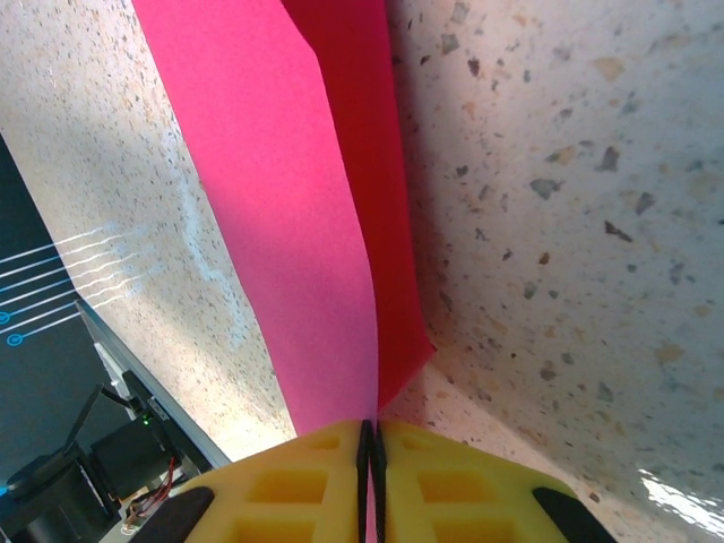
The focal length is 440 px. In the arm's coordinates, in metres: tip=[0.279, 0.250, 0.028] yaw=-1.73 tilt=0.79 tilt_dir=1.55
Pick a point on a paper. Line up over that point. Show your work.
Paper: pixel (298, 157)
Spot straight below the gripper: (435, 384)
Error right in the picture ≈ -0.034 m
Error up in the picture ≈ 0.049 m
Picture right, in the arm's axes = (cos(yaw), sin(yaw)) = (cos(-1.73), sin(-1.73)) = (-0.159, -0.987)
Picture up, in the arm's axes = (-sin(yaw), cos(yaw)) = (0.987, -0.159)
Move = error right * picture right + error up * picture up = -0.034 * (-0.159, -0.987) + 0.049 * (0.987, -0.159) = (0.054, 0.026) m
Goal = tip + move = (0.279, 0.250) + (0.054, 0.026) = (0.333, 0.276) m
Length of the move = sqrt(0.054^2 + 0.026^2) = 0.060 m
Already lined up (within 0.02 m)? 0.060 >= 0.02, so no
